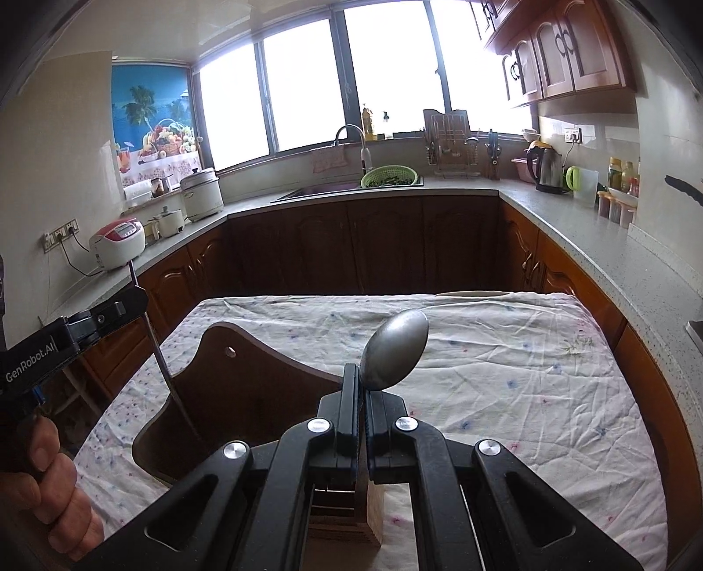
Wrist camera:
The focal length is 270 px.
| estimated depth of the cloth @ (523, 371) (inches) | 11.1 |
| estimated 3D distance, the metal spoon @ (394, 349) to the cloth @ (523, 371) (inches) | 10.9 |
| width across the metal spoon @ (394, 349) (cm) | 2.0 |
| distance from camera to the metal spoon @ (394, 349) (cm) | 9.8 |
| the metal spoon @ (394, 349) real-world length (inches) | 1.5 |
